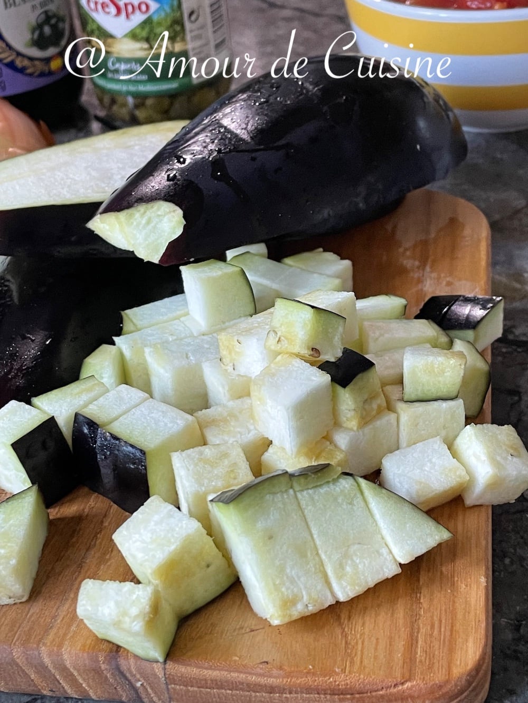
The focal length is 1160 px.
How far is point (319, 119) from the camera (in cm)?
42.9
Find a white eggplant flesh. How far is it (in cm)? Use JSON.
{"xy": [424, 474], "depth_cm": 33.7}
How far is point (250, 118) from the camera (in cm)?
42.7
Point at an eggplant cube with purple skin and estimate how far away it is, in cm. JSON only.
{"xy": [173, 556], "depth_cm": 31.1}
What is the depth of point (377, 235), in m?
0.469
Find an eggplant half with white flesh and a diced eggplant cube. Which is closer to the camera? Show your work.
Eggplant half with white flesh: at (286, 162), depth ≈ 41.9 cm
Diced eggplant cube: at (272, 549), depth ≈ 30.9 cm
Depths: 30.9 < 41.9
Closer to the camera: diced eggplant cube
